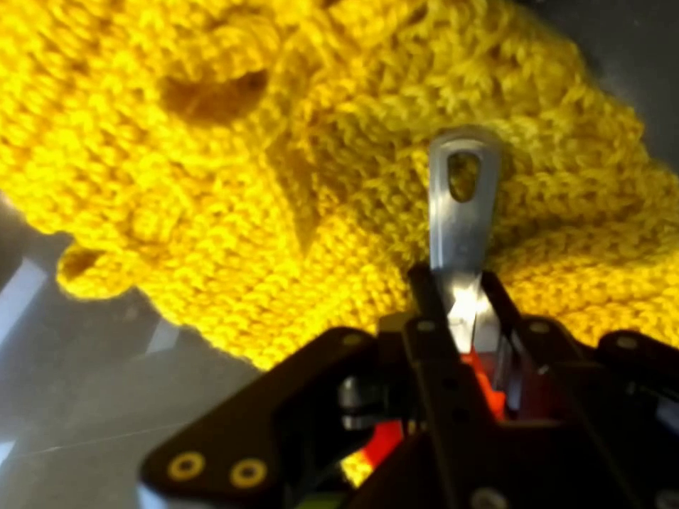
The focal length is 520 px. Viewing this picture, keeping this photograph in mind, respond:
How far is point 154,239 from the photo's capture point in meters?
0.166

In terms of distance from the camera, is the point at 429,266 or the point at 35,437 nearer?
the point at 429,266

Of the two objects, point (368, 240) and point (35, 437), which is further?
point (35, 437)

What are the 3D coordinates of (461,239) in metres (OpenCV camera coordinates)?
(0.035, -0.004, 0.150)

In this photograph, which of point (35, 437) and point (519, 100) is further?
point (35, 437)

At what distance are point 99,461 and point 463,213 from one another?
0.276 meters

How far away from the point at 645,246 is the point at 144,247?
0.153 m

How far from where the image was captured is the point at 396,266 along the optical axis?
6.42 inches

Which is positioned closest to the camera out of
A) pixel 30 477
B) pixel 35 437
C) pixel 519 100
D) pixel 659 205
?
pixel 519 100

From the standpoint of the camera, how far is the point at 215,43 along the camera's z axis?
119 mm

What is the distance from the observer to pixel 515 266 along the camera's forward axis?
0.162 metres

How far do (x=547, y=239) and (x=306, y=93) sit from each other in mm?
83

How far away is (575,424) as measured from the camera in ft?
0.289

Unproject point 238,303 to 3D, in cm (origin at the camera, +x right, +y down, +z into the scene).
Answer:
(-3.6, 1.8, 18.9)

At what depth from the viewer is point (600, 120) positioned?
125 mm

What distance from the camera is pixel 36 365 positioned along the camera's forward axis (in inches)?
10.02

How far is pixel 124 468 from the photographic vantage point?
315 millimetres

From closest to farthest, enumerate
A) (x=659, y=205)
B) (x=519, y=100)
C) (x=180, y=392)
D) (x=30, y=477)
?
(x=519, y=100) → (x=659, y=205) → (x=180, y=392) → (x=30, y=477)

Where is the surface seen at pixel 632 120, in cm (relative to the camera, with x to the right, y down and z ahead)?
(7.5, -3.4, 13.0)

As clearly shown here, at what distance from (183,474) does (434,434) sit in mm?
40

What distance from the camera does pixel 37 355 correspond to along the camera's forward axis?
250 millimetres

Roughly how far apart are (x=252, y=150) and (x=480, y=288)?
0.080 metres

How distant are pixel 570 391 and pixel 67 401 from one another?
0.258m
